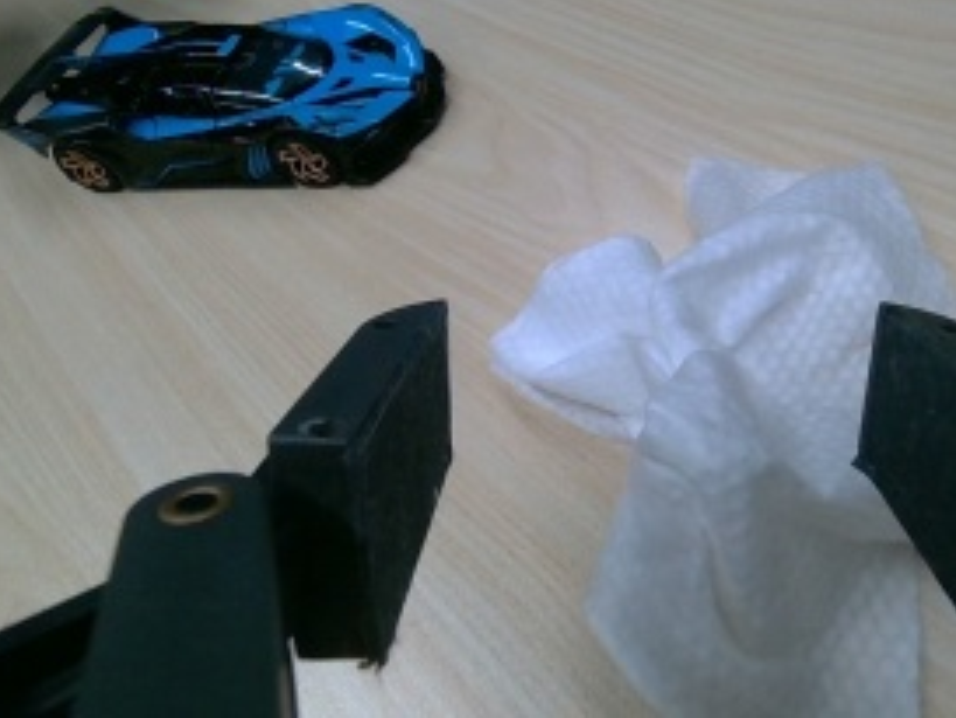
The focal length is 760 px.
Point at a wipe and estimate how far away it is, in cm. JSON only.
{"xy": [789, 551], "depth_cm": 12.5}
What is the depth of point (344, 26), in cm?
25.9
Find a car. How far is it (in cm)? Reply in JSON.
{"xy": [292, 99], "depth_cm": 24.1}
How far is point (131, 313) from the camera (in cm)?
22.7
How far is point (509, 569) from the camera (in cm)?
15.4
